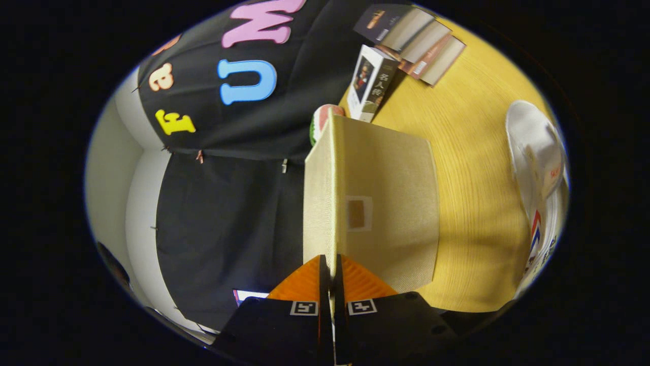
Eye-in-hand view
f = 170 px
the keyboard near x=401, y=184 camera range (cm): can't see any keyboard
pixel of the desk: x=472, y=203
